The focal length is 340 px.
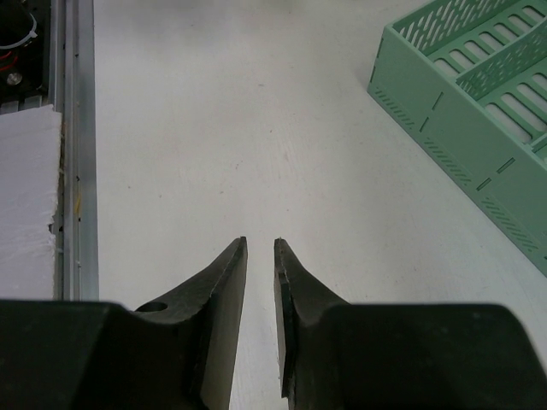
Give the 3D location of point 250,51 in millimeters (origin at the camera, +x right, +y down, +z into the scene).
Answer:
(-29, -200, 421)

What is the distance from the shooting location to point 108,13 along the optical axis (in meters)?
0.46

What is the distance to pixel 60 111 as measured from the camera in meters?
0.41

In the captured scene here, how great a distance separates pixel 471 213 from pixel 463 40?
0.728ft

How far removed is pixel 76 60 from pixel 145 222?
0.930 feet

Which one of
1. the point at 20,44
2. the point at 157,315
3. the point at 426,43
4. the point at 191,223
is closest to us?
the point at 157,315

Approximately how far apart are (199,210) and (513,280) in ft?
1.00

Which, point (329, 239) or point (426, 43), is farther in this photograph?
point (426, 43)

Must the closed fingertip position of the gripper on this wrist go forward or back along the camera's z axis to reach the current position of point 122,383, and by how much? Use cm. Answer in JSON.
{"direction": "back", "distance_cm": 11.3}

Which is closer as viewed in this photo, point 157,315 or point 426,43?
point 157,315

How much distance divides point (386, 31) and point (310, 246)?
21.3 cm

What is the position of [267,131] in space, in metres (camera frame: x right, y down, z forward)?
(-0.007, -0.087, 0.375)

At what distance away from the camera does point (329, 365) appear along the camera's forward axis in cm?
3.0

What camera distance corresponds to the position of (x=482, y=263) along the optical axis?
307 mm

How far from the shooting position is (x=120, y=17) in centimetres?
46.0

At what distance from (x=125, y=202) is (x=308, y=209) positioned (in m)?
0.19

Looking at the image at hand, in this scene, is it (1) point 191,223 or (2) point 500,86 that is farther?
(2) point 500,86

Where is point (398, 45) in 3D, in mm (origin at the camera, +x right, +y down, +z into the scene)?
(114, -151, 304)

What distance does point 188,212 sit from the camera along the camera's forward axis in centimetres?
34.5

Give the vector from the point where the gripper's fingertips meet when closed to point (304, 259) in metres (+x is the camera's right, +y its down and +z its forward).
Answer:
(0.036, 0.030, 0.170)

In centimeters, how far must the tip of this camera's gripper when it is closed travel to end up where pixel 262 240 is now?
18.0

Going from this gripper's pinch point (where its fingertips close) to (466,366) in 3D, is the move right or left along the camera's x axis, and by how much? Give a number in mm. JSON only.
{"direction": "right", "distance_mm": 24}

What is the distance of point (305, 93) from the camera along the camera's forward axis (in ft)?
1.28

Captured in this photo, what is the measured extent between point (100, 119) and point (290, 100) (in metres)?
0.23

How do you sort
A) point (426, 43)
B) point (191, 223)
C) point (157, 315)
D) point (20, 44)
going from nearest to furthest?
point (157, 315), point (191, 223), point (426, 43), point (20, 44)

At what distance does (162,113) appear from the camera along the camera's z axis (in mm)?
394

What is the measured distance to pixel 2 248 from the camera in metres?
0.34
